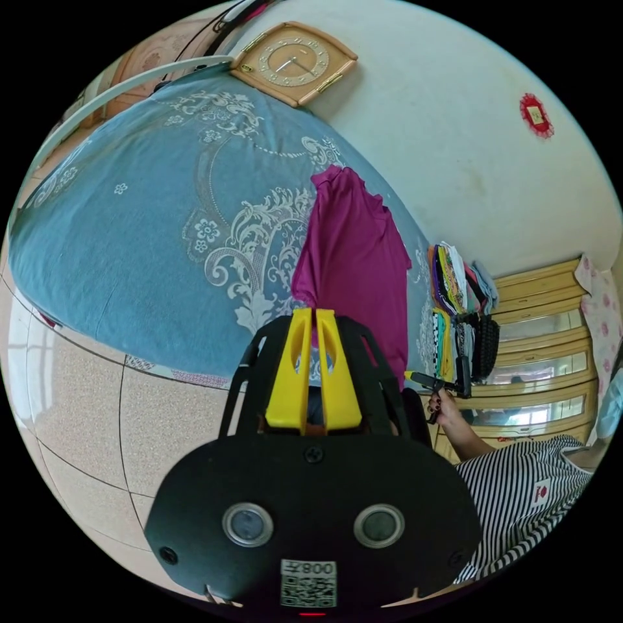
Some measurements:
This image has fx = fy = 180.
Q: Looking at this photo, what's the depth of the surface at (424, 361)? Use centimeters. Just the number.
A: 124.7
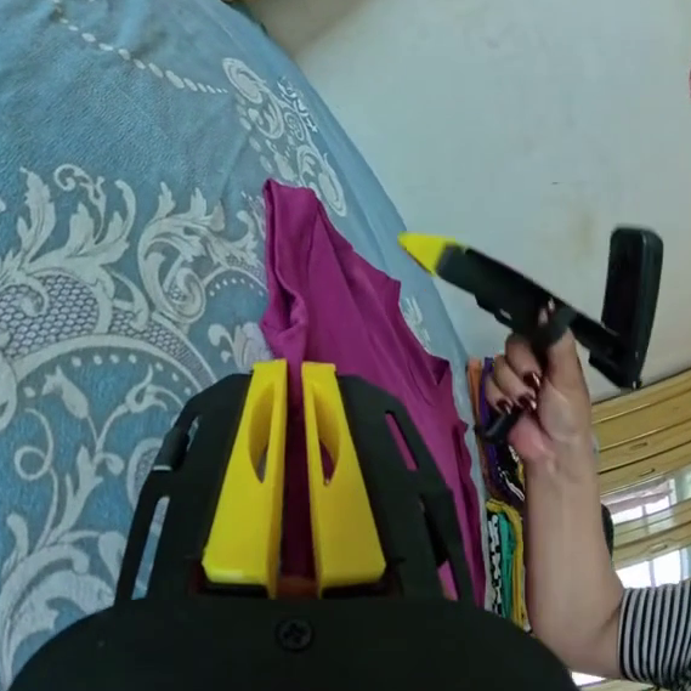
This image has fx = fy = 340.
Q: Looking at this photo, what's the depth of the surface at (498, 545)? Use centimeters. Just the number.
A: 123.3
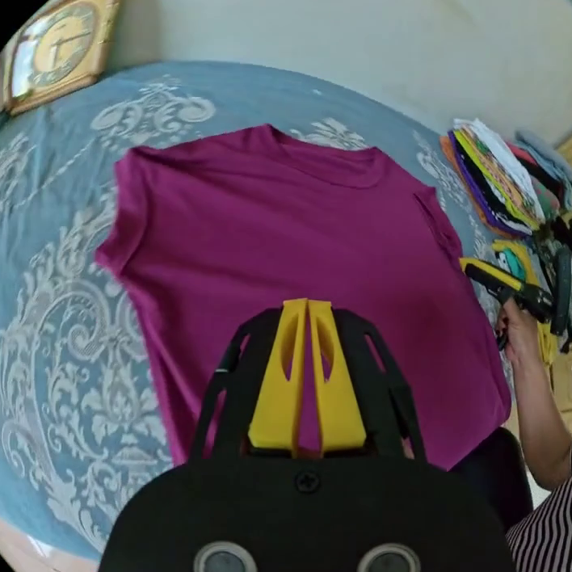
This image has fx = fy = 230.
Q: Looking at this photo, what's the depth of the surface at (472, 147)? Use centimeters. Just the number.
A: 85.5
